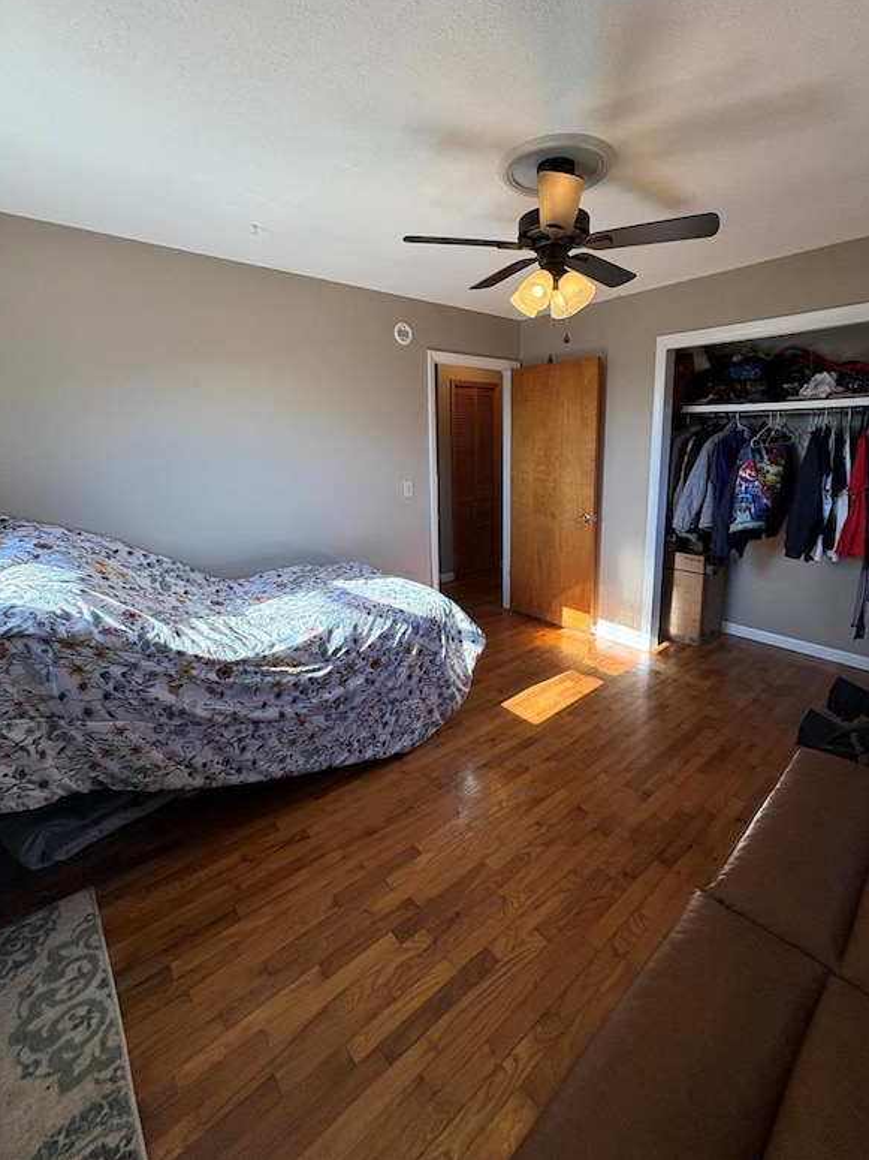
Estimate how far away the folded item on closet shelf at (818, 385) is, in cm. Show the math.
Endpoints: (799, 390), (838, 390)
True size ≈ 20.2 cm
Apparent size = 838 - 799 = 39 px
Focal length ≈ 480 px
Distance = focal length · true size / apparent size = 480 · 20.2 / 39 = 248.6 cm
